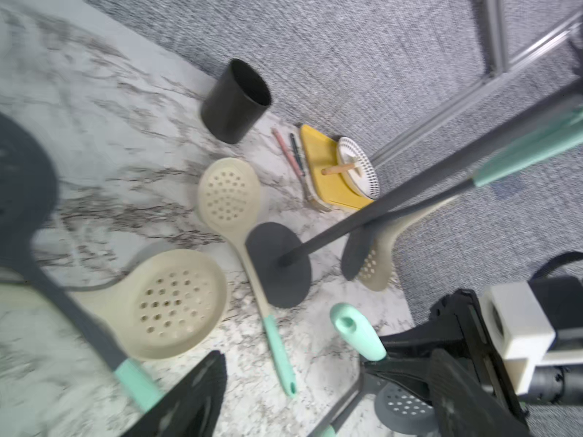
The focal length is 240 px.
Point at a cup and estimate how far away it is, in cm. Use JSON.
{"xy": [236, 102], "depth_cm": 36.2}
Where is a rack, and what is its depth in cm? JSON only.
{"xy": [382, 204], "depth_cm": 27.8}
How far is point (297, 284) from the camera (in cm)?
40.7
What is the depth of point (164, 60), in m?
0.39
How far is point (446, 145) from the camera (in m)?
0.75
